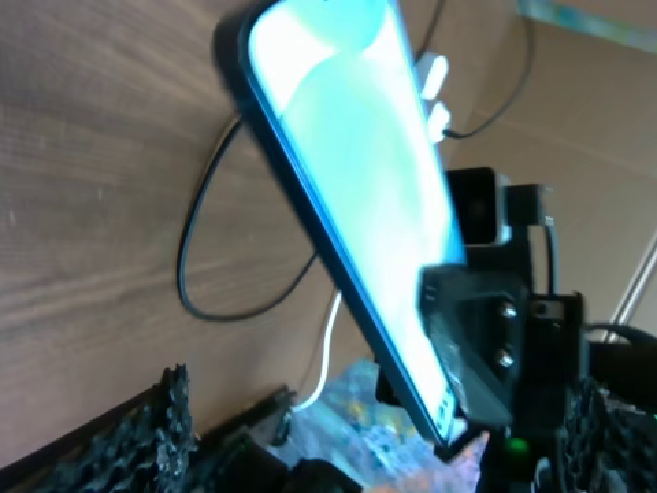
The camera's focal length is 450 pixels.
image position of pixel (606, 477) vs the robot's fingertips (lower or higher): lower
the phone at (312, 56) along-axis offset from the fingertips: 0.03 m
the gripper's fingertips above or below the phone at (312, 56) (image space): below
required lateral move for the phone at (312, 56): left
